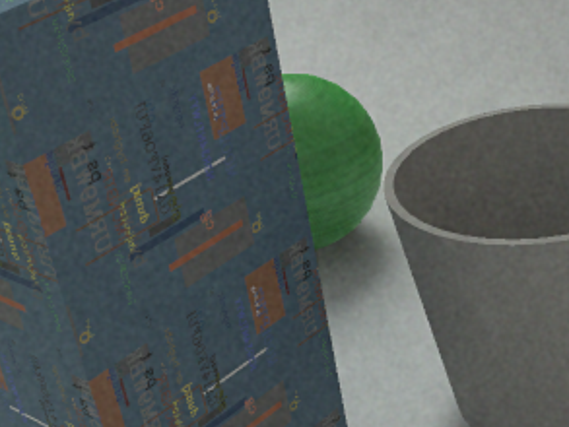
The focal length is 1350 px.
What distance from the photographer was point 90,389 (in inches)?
14.02

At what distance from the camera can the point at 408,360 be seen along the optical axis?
1.544ft

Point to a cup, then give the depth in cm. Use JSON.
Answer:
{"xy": [546, 303], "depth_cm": 37.6}

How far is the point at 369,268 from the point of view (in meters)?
0.531

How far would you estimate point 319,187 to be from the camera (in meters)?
0.510

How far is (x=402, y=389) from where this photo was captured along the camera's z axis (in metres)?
0.456

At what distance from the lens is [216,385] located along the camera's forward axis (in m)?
0.391

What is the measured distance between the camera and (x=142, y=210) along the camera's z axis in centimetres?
35.6

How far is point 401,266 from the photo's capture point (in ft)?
1.731

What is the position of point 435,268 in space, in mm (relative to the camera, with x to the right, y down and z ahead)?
(44, 16, 388)

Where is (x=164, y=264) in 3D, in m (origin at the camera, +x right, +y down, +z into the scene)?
(-0.033, 0.014, 0.365)
